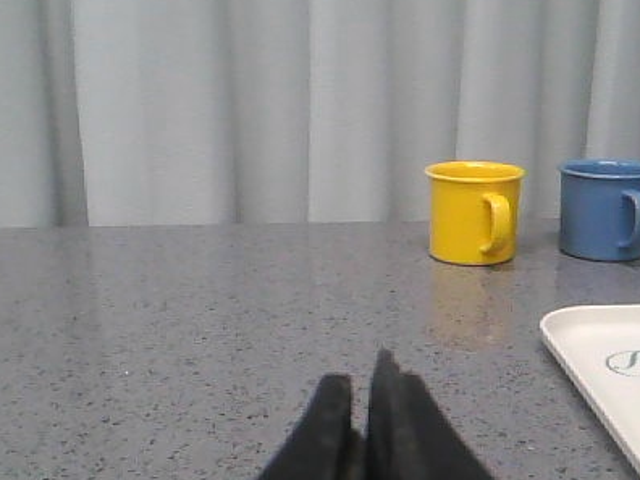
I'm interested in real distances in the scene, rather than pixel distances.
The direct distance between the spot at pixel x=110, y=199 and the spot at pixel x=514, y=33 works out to 0.41 metres.
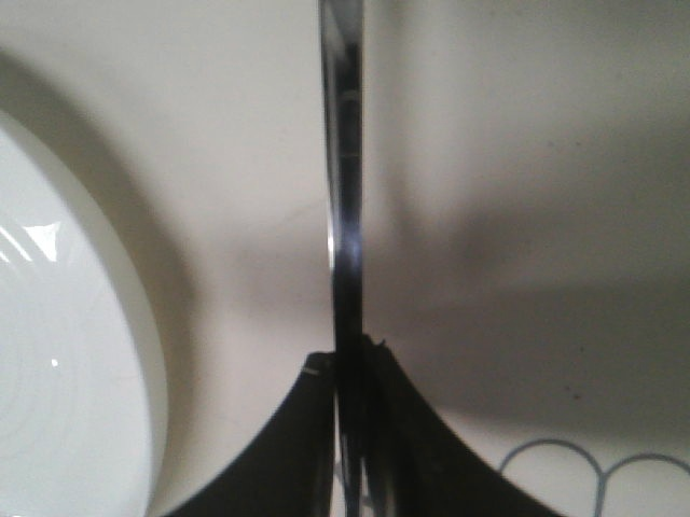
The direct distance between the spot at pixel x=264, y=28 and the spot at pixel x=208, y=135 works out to 0.03 metres.
